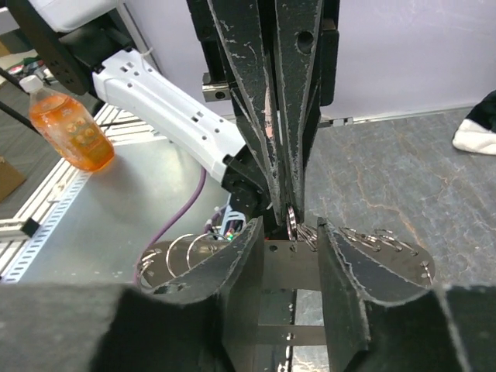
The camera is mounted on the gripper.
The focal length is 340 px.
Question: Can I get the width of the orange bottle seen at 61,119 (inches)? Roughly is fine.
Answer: about 4 in

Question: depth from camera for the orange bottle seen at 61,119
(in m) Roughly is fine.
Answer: about 0.62 m

